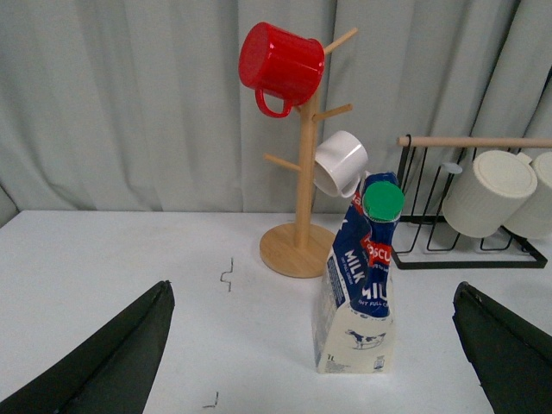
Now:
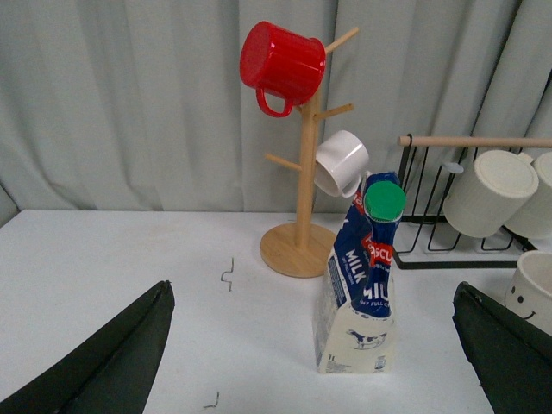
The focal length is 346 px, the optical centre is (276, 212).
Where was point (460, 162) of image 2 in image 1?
[458, 162]
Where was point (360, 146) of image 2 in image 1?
[359, 146]
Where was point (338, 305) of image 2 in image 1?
[337, 305]
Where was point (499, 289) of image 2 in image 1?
[499, 289]
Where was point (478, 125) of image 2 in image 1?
[477, 125]
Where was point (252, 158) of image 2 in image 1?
[251, 158]
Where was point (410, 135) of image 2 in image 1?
[409, 136]
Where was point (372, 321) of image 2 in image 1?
[371, 321]
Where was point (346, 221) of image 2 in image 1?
[345, 221]
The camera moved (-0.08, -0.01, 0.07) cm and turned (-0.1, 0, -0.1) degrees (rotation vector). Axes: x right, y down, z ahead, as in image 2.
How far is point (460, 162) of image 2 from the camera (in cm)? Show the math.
Match in image 1: (458, 162)
Lens distortion: small
Corrected for the turn = (458, 162) rotated by (0.1, 0, 0.1) degrees = (458, 162)
Disparity in x = 458 - 460 = -2 px, too small to triangulate
Estimated depth ≈ 52.9 cm
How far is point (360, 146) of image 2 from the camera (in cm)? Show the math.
Match in image 1: (359, 146)
Lens distortion: small
Corrected for the turn = (359, 146) rotated by (0.1, 0, 0.1) degrees = (359, 146)
Disparity in x = 359 - 360 = -1 px, too small to triangulate
Estimated depth ≈ 46.6 cm
